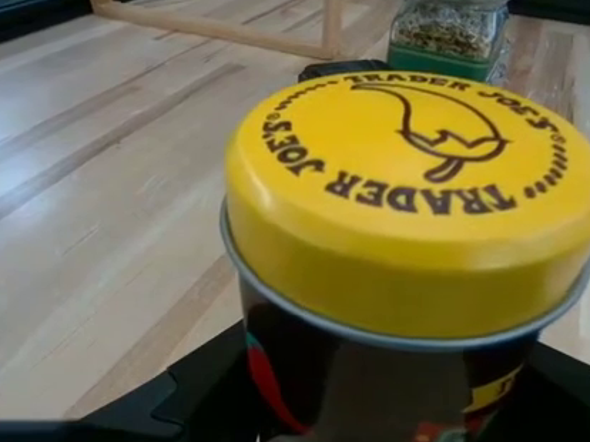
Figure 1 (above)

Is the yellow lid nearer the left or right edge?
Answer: right
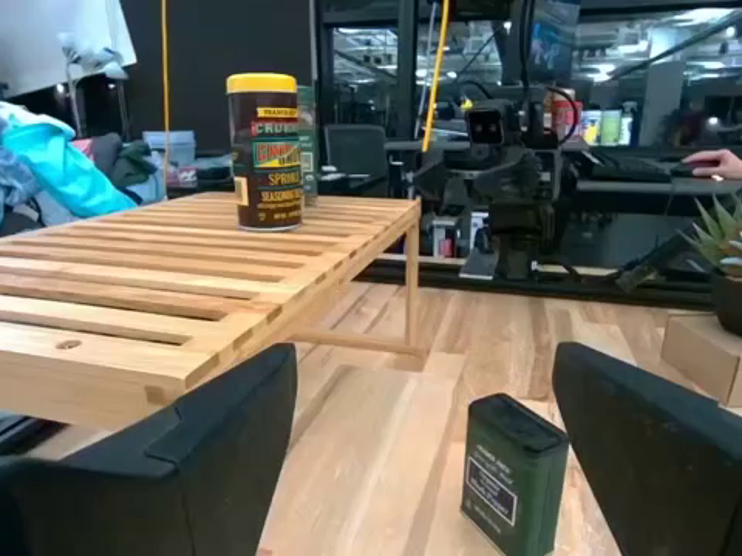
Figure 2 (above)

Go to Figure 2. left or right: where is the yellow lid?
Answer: left
